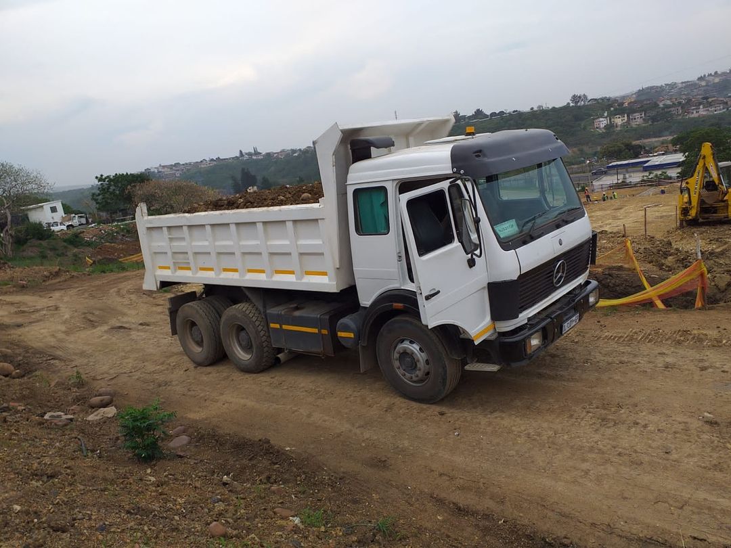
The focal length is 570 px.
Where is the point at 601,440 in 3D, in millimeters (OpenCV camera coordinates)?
(2052, 1446, 4969)

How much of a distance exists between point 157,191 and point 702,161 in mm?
32483

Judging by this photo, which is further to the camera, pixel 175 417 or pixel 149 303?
pixel 149 303

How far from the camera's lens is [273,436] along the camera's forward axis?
20.0ft

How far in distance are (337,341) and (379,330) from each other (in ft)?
2.47

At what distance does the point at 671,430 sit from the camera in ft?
16.3

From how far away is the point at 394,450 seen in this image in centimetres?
539

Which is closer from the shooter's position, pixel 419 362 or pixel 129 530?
pixel 129 530

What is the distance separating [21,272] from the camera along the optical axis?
72.2 ft

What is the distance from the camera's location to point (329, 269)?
21.4 feet

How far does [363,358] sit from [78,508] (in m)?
3.21

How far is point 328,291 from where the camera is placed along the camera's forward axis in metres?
6.67

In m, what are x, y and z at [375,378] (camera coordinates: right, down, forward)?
(0.12, 1.32, 7.21)

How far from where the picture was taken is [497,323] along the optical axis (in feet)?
18.1

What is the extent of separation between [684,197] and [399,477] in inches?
733

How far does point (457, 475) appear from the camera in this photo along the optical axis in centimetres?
480

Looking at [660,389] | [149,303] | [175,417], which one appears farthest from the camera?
[149,303]

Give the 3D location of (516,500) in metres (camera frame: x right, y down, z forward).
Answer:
(1.15, 1.73, 4.35)

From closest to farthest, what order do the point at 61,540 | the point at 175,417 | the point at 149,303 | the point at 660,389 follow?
the point at 61,540
the point at 660,389
the point at 175,417
the point at 149,303

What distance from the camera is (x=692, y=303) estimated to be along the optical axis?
9461 mm

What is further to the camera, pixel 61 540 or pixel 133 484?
pixel 133 484

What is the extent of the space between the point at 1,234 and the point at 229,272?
3249 centimetres

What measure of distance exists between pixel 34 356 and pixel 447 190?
8.52 meters
